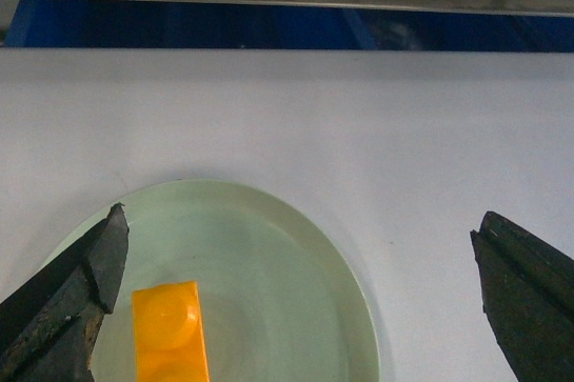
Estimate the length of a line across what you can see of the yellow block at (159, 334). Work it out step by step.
Real size ≈ 2.8 cm
Edges: (134, 336), (203, 331)
Size in the image = √((203 − 134)² + (336 − 331)²) = 69 px
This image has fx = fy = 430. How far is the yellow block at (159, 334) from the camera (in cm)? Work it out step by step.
Distance from the camera = focal length × real size / size in the image = 430 × 2.8 / 69 = 17.4 cm
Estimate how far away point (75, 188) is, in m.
0.25
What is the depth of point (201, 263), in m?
0.24
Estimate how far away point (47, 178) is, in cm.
25.3
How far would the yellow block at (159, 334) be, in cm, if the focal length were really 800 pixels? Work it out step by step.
Distance from the camera = focal length × real size / size in the image = 800 × 2.8 / 69 = 32.5 cm
